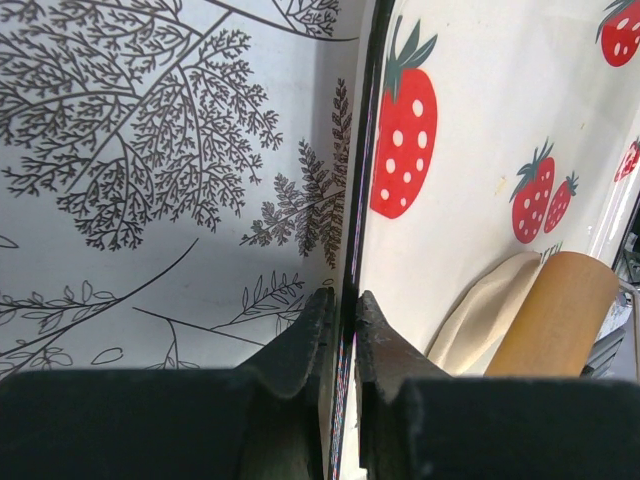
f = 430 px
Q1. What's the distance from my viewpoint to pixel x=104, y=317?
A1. 4.1 inches, roughly.

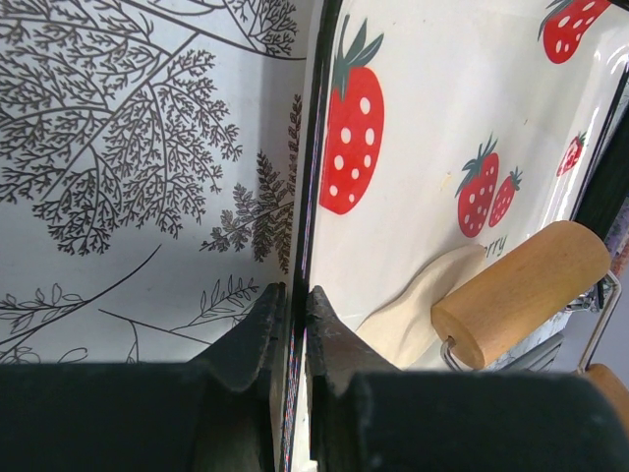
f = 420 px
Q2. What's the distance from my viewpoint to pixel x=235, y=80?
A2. 4.4 inches, roughly.

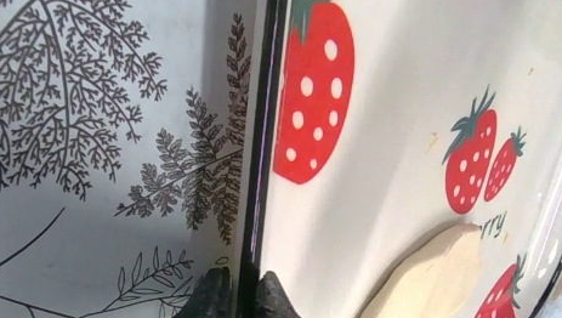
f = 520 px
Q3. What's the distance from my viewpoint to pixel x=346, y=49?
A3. 6.3 inches, roughly.

